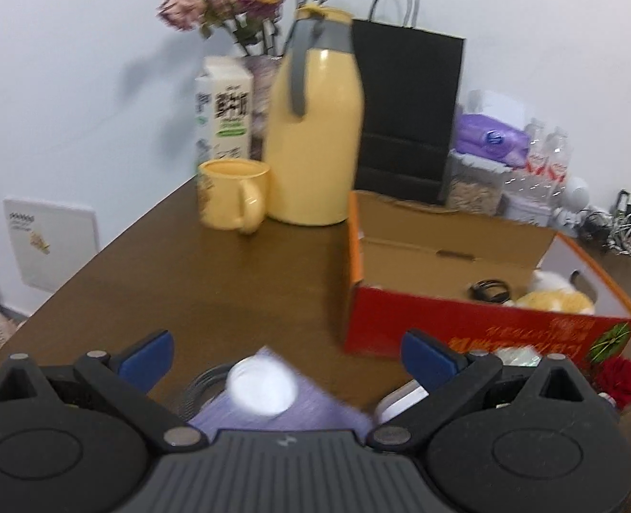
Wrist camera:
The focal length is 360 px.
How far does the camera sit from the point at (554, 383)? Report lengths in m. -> ~0.080 m
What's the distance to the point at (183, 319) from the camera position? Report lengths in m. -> ~0.303 m
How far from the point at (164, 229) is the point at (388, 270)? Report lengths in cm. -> ~29.6 cm
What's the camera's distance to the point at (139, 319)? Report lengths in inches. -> ~11.5 in
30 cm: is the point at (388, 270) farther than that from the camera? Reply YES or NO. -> YES
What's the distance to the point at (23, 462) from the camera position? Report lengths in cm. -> ~3.8 cm
